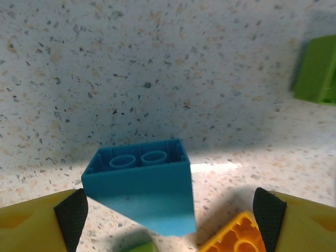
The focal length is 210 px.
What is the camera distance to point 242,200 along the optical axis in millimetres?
134

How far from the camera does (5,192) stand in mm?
119

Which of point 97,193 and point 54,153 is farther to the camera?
point 54,153

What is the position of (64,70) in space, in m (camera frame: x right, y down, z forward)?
(-0.053, -0.028, 0.103)

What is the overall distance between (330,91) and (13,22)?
0.154 meters

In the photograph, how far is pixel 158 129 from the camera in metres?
0.116

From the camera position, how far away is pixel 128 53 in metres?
0.104

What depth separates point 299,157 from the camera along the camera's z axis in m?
0.129

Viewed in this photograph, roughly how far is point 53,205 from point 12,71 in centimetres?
7.3

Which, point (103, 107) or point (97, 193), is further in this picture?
point (103, 107)

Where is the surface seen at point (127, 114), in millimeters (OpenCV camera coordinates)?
(-22, -6, 112)

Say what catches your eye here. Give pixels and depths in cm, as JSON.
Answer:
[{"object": "blue sloped brick", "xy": [140, 186], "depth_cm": 9.0}, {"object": "orange brick", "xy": [234, 237], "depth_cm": 12.4}]

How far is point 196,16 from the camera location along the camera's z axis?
10.2cm

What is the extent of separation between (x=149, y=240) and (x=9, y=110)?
0.377 ft

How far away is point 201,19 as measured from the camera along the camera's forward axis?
0.336 ft

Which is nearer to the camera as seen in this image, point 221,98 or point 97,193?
point 97,193

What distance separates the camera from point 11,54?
9.9 cm

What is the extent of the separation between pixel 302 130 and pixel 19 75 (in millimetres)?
161
